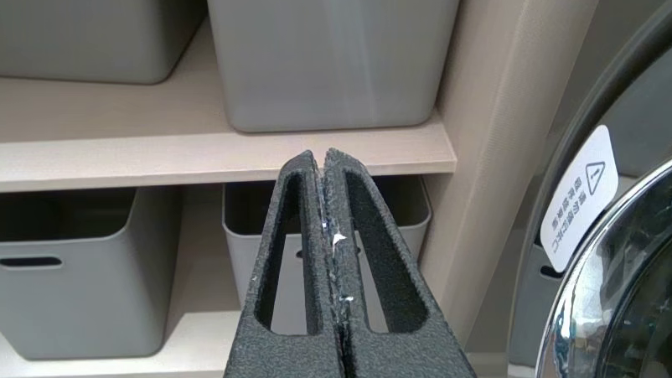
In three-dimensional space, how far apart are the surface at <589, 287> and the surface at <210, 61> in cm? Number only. 53.8
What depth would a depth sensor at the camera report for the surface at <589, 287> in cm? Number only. 33.1
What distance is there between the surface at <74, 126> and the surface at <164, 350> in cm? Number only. 41.2
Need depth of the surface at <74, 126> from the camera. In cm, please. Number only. 60.1
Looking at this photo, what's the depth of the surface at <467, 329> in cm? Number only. 70.0
